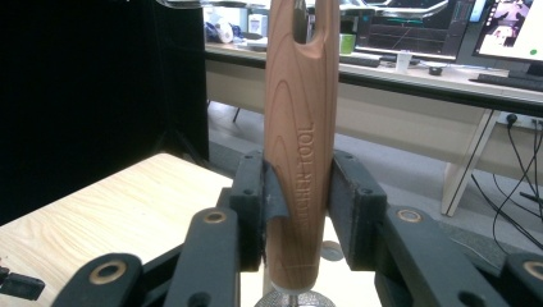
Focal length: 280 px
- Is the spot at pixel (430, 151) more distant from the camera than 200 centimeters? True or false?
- False.
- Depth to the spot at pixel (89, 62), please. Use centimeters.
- Approximately 112.4 centimeters.
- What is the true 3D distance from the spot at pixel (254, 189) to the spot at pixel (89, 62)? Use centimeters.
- Approximately 133.5 centimeters.
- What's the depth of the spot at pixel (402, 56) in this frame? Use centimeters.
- Approximately 151.1 centimeters.
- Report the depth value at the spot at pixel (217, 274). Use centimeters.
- Approximately 5.2 centimeters.
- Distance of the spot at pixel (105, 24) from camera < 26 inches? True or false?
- False.
